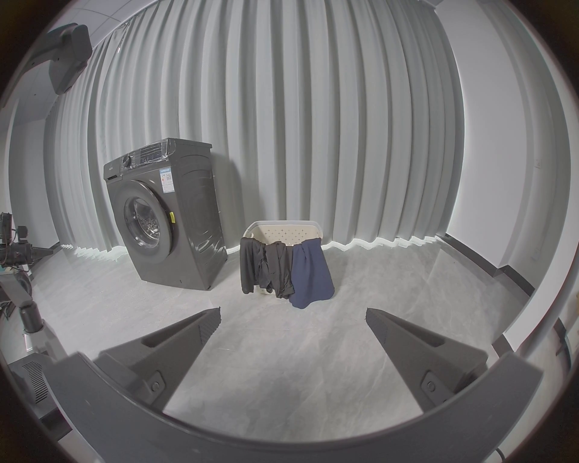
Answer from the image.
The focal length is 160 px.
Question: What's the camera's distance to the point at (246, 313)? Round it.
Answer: approx. 72 cm

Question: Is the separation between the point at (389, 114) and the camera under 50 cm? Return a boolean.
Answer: false

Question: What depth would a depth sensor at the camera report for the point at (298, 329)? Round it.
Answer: approx. 64 cm

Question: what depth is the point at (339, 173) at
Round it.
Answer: approx. 111 cm

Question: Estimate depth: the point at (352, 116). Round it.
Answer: approx. 91 cm

